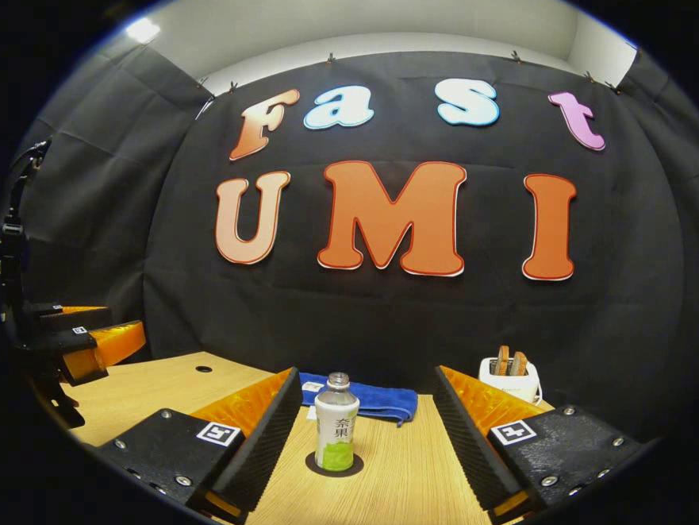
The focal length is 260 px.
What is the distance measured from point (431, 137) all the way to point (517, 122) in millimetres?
292

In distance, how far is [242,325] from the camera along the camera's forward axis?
27.96 inches

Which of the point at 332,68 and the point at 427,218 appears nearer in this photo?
the point at 427,218

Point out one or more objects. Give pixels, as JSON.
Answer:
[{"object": "blue cloth", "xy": [363, 397]}, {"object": "water bottle", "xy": [336, 433]}, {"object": "white toaster", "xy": [510, 375]}, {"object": "wooden table", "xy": [403, 484]}, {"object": "dark round coaster", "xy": [356, 467]}]

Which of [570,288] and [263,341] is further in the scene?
[263,341]

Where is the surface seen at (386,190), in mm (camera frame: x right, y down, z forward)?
(91, -203, 602)

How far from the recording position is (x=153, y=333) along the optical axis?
29.60 inches

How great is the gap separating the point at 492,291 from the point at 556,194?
1.134 ft

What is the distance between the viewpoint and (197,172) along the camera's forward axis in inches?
32.87

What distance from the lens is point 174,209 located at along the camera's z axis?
2.747 feet

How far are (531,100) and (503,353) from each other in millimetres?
874

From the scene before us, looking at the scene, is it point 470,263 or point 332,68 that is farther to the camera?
point 332,68

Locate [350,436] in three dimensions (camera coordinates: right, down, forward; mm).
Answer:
(-4, 286, 289)

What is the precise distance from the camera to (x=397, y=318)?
58.4cm

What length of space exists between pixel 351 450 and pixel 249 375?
0.468 meters

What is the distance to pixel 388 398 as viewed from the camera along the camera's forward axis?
1.727ft

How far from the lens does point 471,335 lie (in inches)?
21.01

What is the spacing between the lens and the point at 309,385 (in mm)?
604
